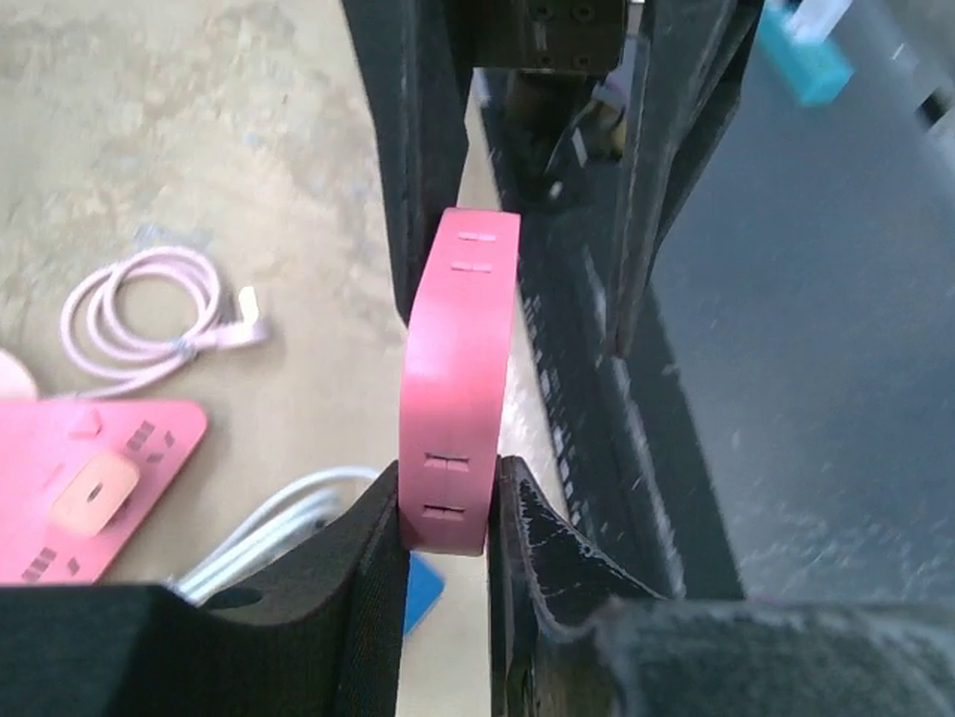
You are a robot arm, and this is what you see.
Would the centre of the photo get closer to the pink triangular power strip if the pink triangular power strip were nudged slightly rightward? Answer: yes
To hold on to the pink triangular power strip for as long as possible while panning, which way should the camera go, left or right? Answer: left
